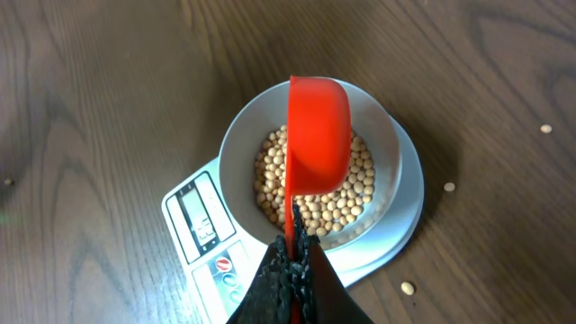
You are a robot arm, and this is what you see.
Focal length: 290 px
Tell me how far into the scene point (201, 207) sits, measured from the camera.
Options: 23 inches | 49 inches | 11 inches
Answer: 11 inches
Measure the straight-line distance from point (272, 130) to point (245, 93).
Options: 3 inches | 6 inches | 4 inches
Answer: 4 inches
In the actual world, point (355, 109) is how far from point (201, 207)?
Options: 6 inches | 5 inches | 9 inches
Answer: 6 inches
